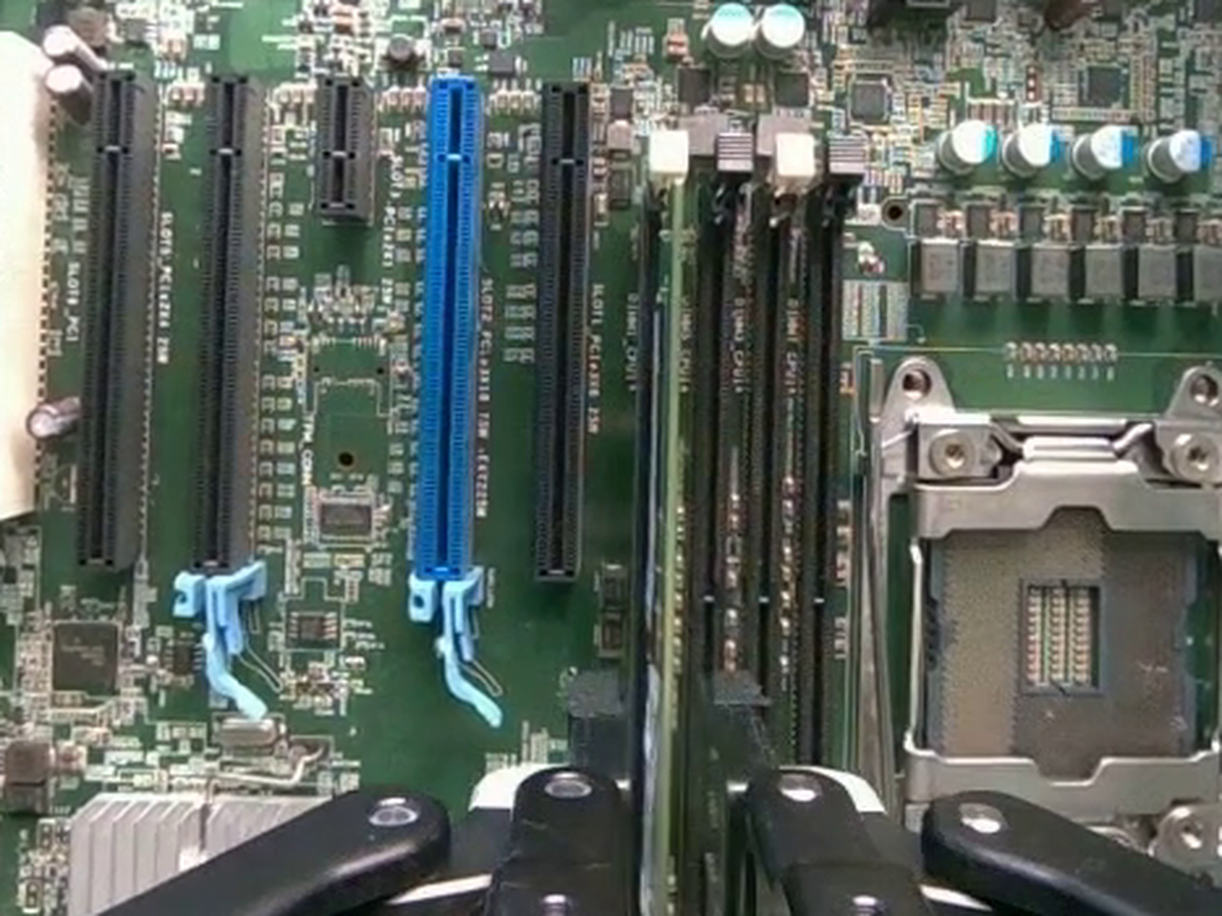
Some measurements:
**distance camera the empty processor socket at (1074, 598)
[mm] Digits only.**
194

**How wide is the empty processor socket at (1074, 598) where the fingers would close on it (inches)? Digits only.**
1.9

